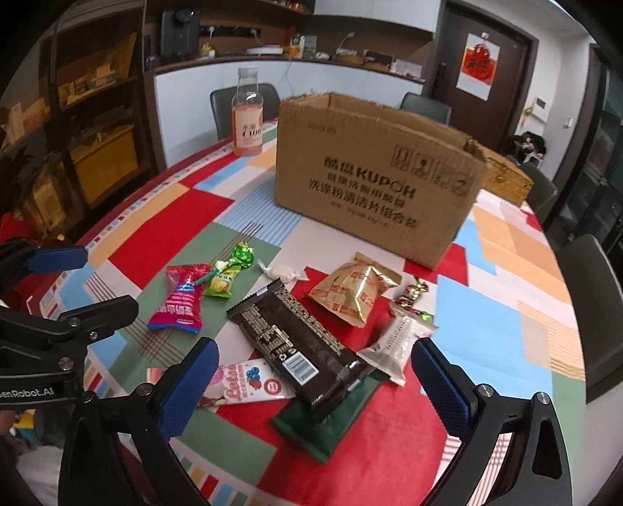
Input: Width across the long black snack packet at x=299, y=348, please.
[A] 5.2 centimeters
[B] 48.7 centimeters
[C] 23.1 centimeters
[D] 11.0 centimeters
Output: [A]
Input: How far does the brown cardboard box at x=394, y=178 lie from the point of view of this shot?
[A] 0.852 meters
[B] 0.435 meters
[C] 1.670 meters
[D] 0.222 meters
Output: [D]
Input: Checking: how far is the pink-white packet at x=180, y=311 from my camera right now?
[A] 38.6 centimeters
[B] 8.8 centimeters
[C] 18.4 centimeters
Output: [C]
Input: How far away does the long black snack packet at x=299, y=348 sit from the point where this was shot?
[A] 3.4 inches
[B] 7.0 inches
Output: [B]
